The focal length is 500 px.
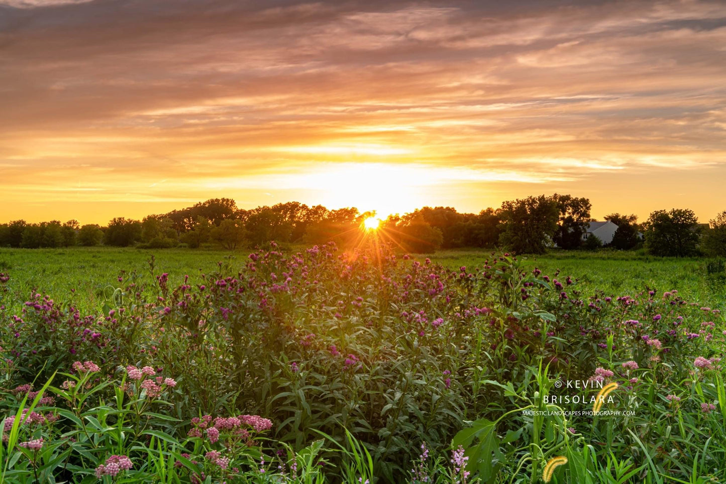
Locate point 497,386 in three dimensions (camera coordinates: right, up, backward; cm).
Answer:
(124, -133, -464)

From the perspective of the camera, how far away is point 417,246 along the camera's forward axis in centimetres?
5294

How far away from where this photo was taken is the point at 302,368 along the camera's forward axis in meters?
4.18

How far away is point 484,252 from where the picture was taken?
2000 inches

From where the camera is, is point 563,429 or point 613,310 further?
point 613,310

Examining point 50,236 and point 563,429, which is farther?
point 50,236

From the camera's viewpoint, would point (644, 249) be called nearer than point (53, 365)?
No

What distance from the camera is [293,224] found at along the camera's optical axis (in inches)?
2702

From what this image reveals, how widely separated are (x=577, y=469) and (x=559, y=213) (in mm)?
59299

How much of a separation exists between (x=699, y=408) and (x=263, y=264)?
421 cm

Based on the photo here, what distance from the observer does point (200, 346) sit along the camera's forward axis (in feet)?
15.0

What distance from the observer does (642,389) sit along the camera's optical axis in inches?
176

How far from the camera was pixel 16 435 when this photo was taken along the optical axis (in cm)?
237

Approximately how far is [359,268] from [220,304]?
251 centimetres

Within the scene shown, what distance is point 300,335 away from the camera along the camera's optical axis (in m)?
4.50

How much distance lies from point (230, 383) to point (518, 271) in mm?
3081

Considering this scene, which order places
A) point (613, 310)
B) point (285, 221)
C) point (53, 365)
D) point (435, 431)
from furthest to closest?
point (285, 221) > point (613, 310) > point (53, 365) > point (435, 431)

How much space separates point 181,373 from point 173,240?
6673 cm

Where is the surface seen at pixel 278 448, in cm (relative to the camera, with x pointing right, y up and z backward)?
(-69, -170, -413)

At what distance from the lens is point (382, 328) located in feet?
17.2

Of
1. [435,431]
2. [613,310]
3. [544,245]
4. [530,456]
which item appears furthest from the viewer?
[544,245]

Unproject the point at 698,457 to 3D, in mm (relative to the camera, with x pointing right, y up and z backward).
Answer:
(2511, -1617, -3775)

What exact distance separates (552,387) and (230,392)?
10.2 feet
